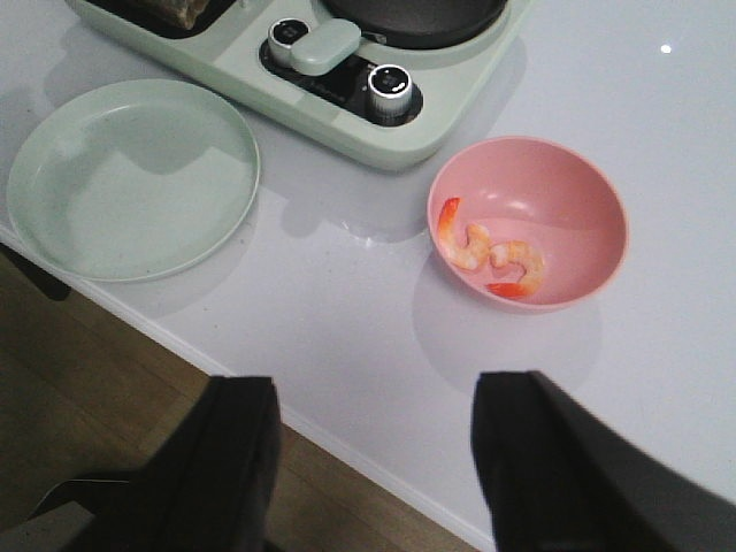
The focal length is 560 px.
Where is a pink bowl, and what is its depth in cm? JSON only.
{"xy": [530, 189], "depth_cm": 42.7}
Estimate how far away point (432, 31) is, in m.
0.45
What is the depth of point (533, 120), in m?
0.49
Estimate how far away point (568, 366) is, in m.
0.40
